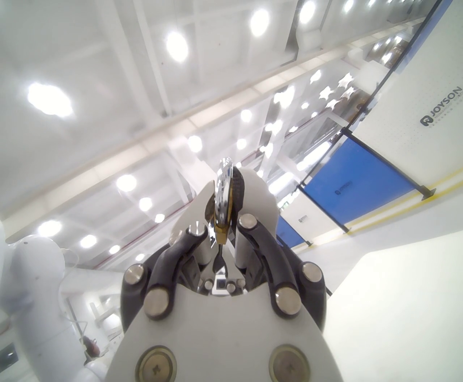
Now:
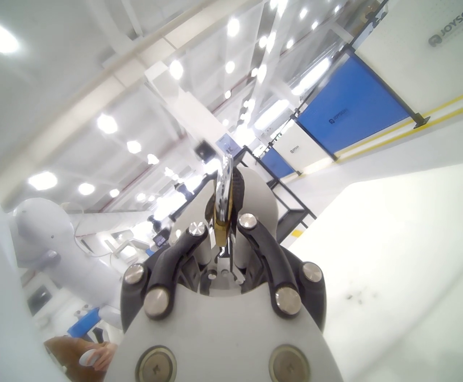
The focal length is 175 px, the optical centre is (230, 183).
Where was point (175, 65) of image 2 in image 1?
[195, 139]
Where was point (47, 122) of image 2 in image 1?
[72, 174]
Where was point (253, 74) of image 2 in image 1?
[261, 150]
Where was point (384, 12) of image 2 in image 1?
[376, 102]
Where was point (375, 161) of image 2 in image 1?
[389, 234]
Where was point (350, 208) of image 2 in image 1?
[369, 281]
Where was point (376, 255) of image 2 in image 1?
[405, 335]
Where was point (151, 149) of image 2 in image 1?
[160, 209]
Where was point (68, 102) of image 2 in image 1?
[96, 159]
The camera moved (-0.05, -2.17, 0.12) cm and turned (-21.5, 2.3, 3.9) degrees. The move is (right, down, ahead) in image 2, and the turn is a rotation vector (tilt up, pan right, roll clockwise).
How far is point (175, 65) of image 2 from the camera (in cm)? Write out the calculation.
Match in image 1: (195, 139)
Lens distortion: small
Without the rotation = (195, 139) rotated by (21.5, -2.3, -3.9) degrees = (174, 60)
Parallax in y = 60 - 65 = -5 px, too small to triangulate
Depth ~ 343.5 cm
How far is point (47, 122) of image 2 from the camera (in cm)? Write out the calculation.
Match in image 1: (72, 174)
Lens distortion: too large to triangulate
Depth ~ 257.6 cm
